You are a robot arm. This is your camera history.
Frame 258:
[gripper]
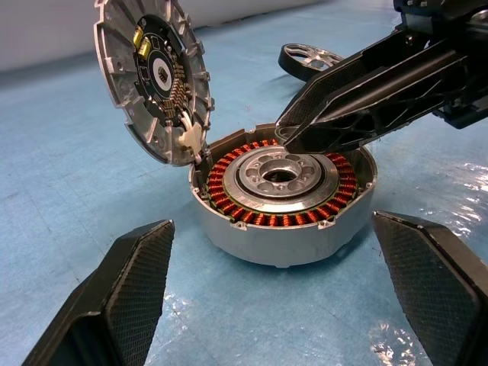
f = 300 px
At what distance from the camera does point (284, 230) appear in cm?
12.2cm

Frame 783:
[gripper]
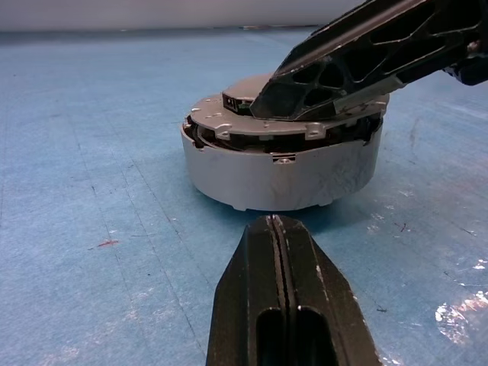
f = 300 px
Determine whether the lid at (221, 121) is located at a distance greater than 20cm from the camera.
nope

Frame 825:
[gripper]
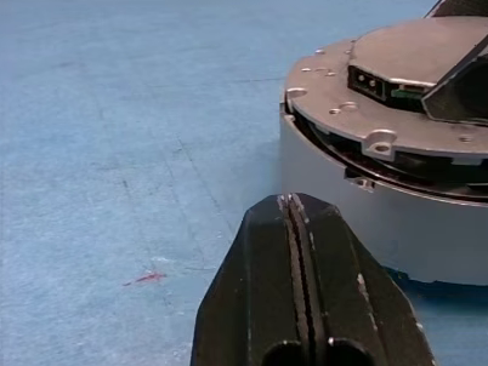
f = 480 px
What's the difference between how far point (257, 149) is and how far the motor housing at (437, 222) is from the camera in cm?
7.9cm

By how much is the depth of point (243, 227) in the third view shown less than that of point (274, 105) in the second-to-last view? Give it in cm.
3.2cm

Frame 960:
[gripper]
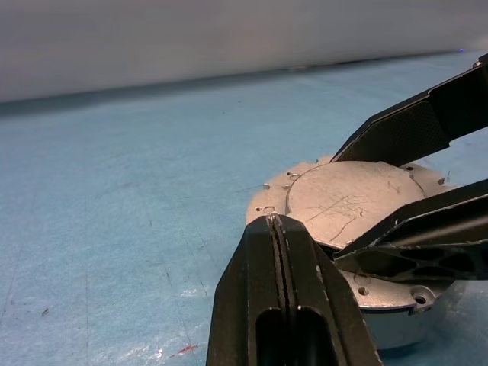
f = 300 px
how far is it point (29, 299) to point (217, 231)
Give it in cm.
10.3cm

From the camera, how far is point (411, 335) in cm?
10.2cm

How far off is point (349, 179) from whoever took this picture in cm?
12.8cm

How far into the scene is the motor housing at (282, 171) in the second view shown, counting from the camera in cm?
11.7cm

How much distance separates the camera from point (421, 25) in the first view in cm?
13.5cm

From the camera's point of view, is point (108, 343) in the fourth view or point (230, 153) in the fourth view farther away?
point (230, 153) in the fourth view

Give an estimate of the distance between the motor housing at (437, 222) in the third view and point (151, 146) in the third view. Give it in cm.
11.3cm

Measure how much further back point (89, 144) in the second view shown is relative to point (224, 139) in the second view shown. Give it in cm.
7.3cm

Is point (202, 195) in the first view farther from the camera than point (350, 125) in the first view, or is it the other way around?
point (202, 195) in the first view

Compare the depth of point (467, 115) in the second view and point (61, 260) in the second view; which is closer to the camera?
point (61, 260) in the second view

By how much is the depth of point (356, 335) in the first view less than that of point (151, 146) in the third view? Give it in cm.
6.3cm

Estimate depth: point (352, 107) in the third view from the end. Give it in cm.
10.5cm

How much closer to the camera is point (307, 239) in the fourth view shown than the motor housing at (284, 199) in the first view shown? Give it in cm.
6.7cm

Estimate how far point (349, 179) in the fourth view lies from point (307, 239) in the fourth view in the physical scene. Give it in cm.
5.9cm

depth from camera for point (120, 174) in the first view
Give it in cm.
22.5cm

